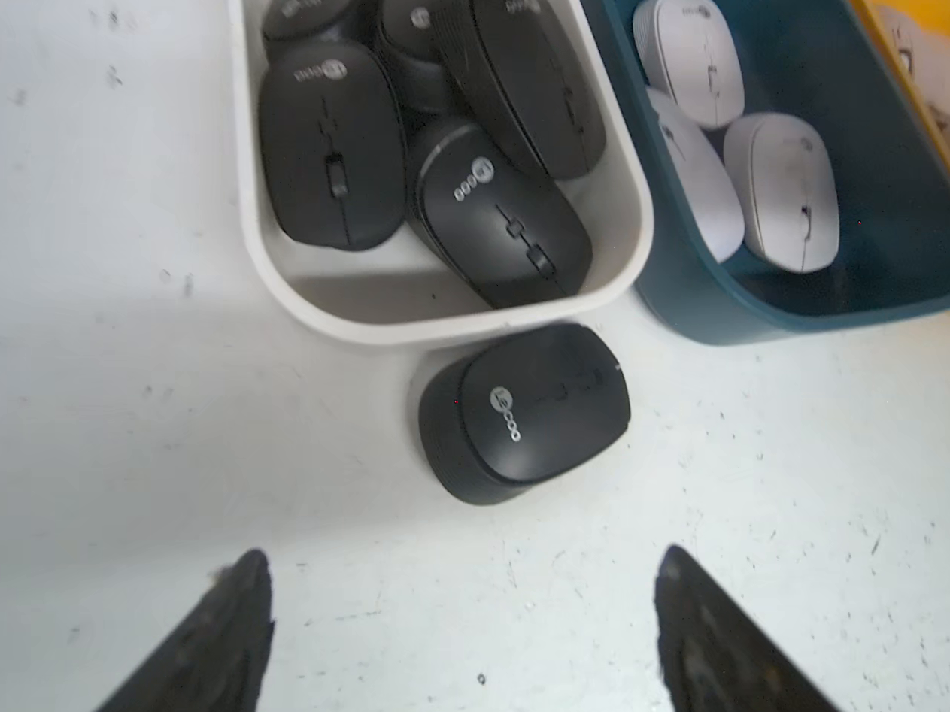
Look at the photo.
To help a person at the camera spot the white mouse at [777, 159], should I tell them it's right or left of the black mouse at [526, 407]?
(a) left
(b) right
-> b
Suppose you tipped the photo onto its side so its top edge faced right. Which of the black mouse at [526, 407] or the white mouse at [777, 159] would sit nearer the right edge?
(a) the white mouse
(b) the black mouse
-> a
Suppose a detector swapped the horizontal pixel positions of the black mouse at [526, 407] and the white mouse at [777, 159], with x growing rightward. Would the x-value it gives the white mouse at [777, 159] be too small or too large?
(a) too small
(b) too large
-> a
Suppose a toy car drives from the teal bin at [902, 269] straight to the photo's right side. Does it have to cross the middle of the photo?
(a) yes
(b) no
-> b
